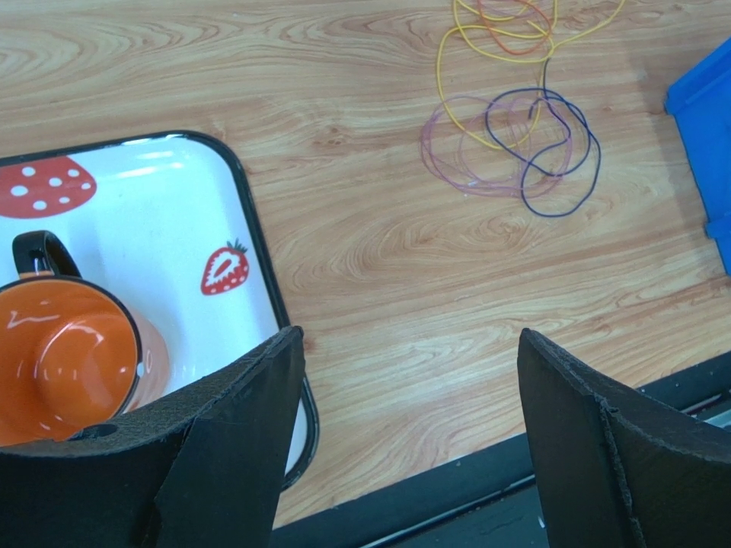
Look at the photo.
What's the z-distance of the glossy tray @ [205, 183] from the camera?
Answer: Approx. 379 mm.
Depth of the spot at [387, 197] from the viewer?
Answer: Approx. 410 mm.
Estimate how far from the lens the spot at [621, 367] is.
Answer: Approx. 411 mm.
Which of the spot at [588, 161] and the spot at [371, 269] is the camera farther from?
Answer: The spot at [588, 161].
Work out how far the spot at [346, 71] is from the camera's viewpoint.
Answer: Approx. 430 mm.
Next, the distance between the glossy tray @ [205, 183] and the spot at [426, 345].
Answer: Approx. 207 mm.
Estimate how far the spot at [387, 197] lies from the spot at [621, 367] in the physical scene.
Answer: Approx. 251 mm.
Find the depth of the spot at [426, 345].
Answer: Approx. 387 mm.
